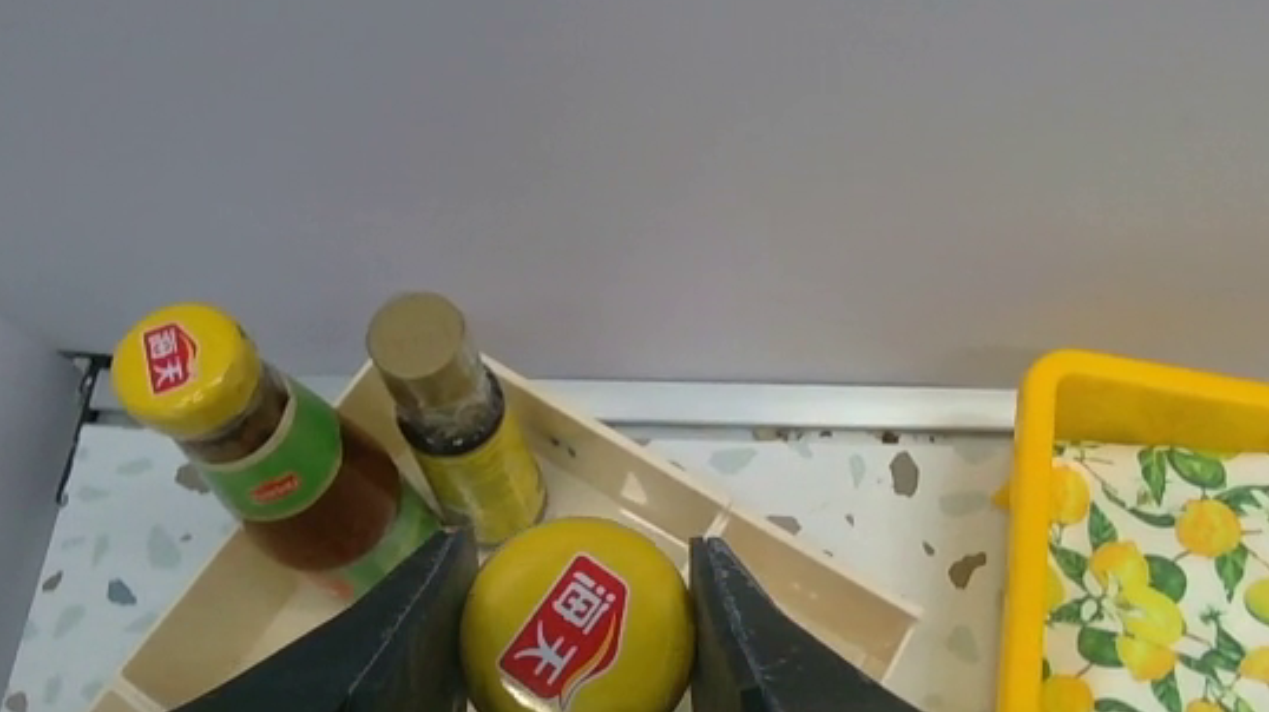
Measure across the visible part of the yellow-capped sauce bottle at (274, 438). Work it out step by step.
Real span: about 3.8 cm
Edge pixels: (218, 495), (316, 397)
Span in the image = sqrt((316 - 218)^2 + (495 - 397)^2) = 139 px
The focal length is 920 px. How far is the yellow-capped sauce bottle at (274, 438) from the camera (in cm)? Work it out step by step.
Distance from the camera = focal length * real span / span in the image = 920 * 3.8 / 139 = 25.2 cm
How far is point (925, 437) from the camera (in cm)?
41.4
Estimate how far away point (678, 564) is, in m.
0.38
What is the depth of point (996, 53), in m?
0.25
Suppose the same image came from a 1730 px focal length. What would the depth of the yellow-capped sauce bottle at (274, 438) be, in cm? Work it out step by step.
Distance from the camera = focal length * real span / span in the image = 1730 * 3.8 / 139 = 47.3 cm
